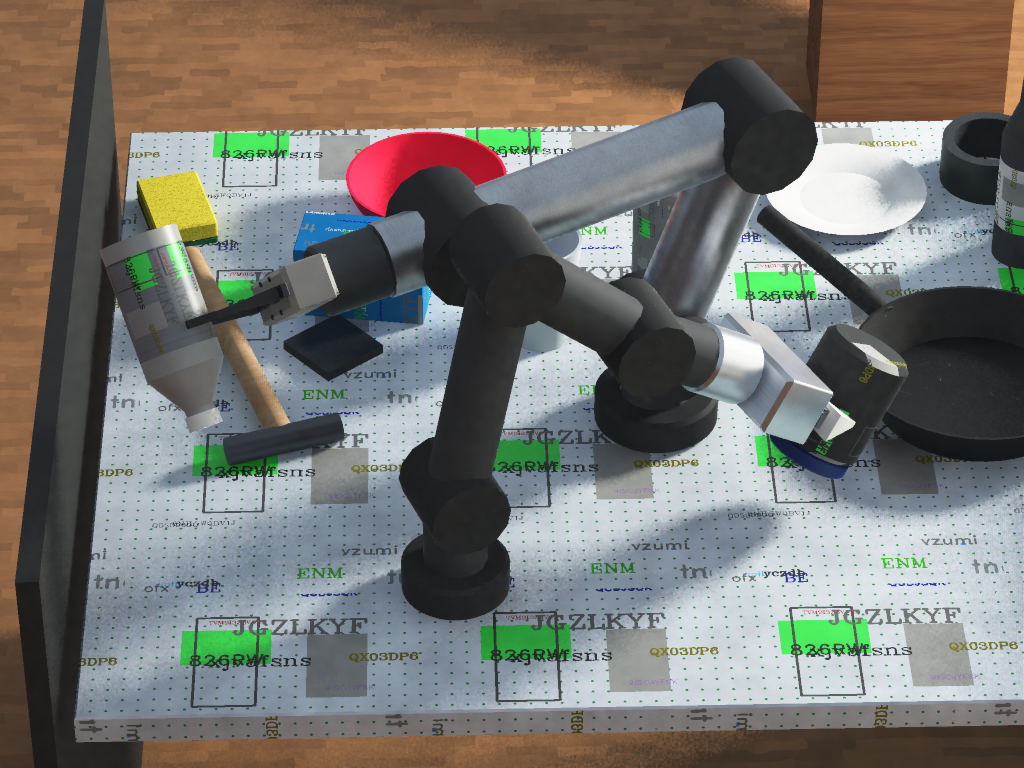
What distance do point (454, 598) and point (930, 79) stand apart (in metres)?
2.017

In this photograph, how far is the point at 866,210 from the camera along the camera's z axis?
3.813m

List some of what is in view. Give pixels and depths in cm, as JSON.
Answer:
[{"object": "jar", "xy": [856, 393], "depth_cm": 336.3}, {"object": "bottle", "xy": [161, 317], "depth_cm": 319.8}]

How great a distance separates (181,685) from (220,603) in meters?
0.111

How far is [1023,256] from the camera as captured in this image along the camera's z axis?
3.731 m

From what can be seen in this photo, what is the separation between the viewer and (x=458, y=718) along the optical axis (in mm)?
3231

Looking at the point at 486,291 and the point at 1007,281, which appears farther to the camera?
the point at 1007,281

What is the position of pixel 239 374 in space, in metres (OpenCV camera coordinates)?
(-0.259, -0.009, 3.572)

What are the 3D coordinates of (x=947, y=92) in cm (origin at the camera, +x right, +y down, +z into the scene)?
(59.4, -39.8, 513.5)

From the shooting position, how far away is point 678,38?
5.345m

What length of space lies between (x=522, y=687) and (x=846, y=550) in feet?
1.134

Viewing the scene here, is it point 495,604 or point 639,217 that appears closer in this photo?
point 495,604

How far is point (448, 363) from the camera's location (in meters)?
3.617

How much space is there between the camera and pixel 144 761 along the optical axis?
13.656ft

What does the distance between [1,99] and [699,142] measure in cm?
207.6

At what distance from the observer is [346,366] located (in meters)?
3.602

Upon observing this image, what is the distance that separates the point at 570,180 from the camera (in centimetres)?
331.2

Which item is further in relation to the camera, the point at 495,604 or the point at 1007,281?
the point at 1007,281
